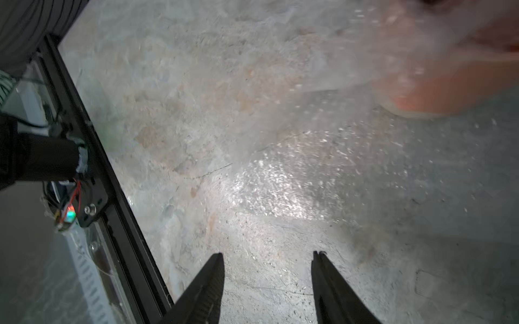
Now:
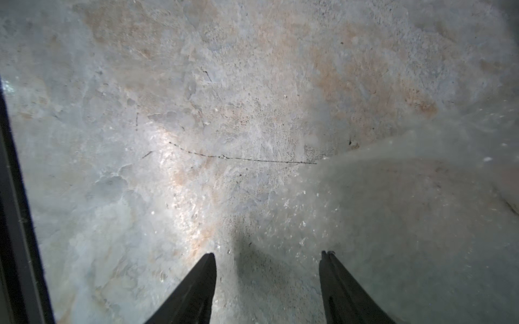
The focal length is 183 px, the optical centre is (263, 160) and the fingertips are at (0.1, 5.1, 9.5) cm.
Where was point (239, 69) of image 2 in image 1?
[202, 125]
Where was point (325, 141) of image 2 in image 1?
[255, 137]
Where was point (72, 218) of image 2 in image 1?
[158, 232]
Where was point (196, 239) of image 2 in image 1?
[209, 221]
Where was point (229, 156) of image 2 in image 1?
[211, 171]
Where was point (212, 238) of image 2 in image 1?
[216, 218]
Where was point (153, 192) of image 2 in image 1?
[185, 205]
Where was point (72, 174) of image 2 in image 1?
[152, 212]
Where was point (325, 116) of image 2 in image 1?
[250, 123]
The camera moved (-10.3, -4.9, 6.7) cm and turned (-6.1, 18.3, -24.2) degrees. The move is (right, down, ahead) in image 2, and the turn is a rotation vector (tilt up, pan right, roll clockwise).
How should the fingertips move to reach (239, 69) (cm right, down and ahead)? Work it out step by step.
In image 1: (202, 125)
Lens distortion: small
With the camera's turn undone = (202, 125) rotated by (6.1, -18.3, 24.2) degrees = (155, 56)
Shift in x = 155 − 239 = -84 px
Pixels from centre = 155 − 263 = -108 px
Depth = (focal length × move right − pixels from centre × move ahead) ÷ shift = (183 × (-10.3) − (-108) × 6.7) ÷ (-84) = (-1884.9 − (-723.6)) ÷ (-84) = -1161.3 ÷ (-84) = 13.8 cm
Right of the camera ≈ -1.8 cm
Down from the camera ≈ -6.4 cm
Offset = (right, down, depth) − fingertips = (-1.8, -6.4, 13.8) − (0.1, 5.1, 9.5) = (-1.9, -11.5, 4.3) cm
Is that point where the fingertips would close? no
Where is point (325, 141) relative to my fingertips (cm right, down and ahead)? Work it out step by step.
In image 1: (255, 137)
Lens distortion: small
With the camera's turn undone = (255, 137) rotated by (6.1, -18.3, 24.2) degrees = (210, 101)
Shift in x = 210 − 325 = -115 px
Pixels from centre = 210 − 263 = -53 px
Depth = (focal length × move right − pixels from centre × move ahead) ÷ shift = (183 × (-10.3) − (-53) × 6.7) ÷ (-115) = (-1884.9 − (-355.1)) ÷ (-115) = -1529.8 ÷ (-115) = 13.3 cm
Right of the camera ≈ 4.5 cm
Down from the camera ≈ -1.2 cm
Offset = (right, down, depth) − fingertips = (4.5, -1.2, 13.3) − (0.1, 5.1, 9.5) = (4.4, -6.3, 3.8) cm
Is that point where the fingertips would close? no
